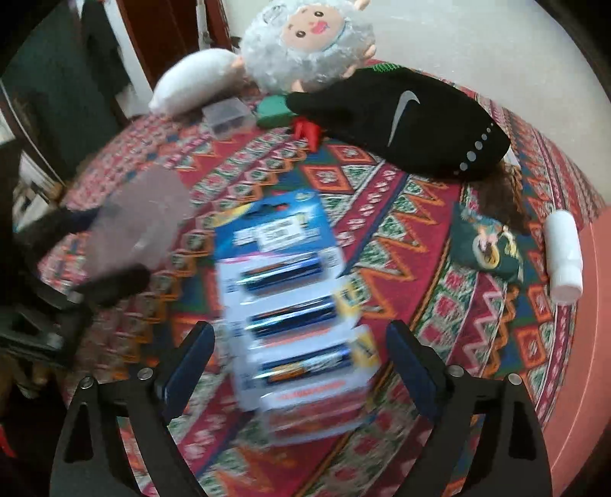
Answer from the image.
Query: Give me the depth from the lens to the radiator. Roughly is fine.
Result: I don't see the radiator anywhere in the frame.
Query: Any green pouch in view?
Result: Yes.
